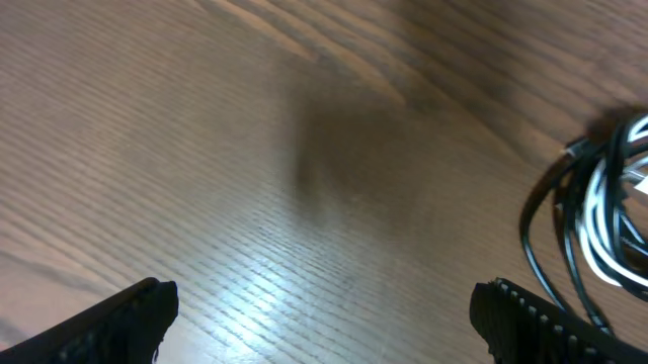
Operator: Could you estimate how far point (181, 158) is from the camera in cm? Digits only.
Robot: 20.0
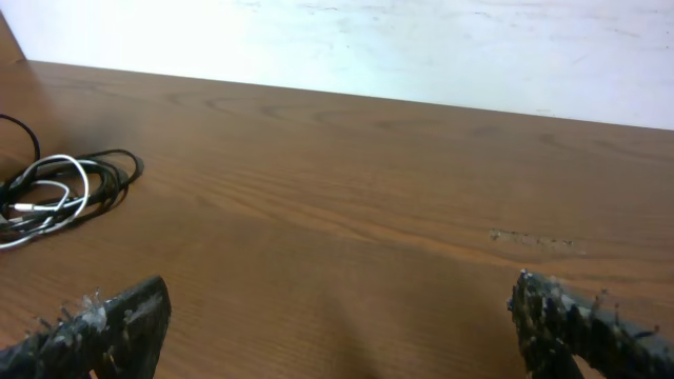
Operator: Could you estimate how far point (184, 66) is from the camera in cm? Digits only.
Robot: 69.4
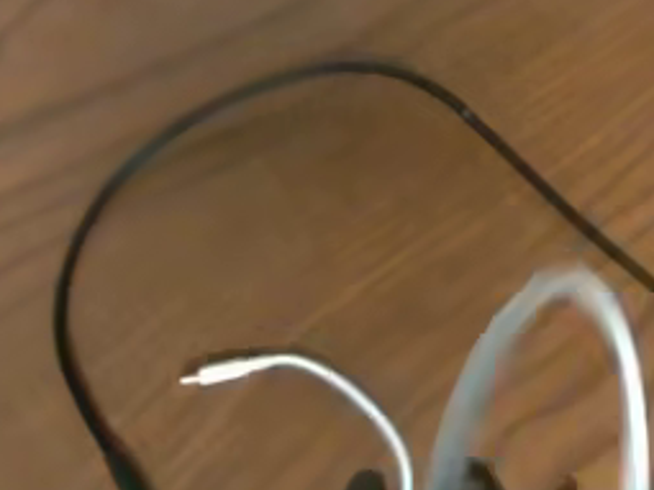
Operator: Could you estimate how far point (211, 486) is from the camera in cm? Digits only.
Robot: 30.7
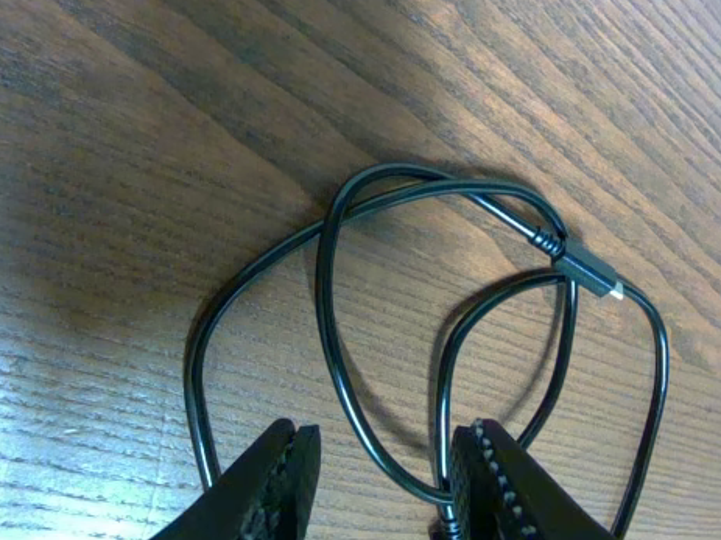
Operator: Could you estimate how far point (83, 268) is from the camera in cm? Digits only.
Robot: 11.3
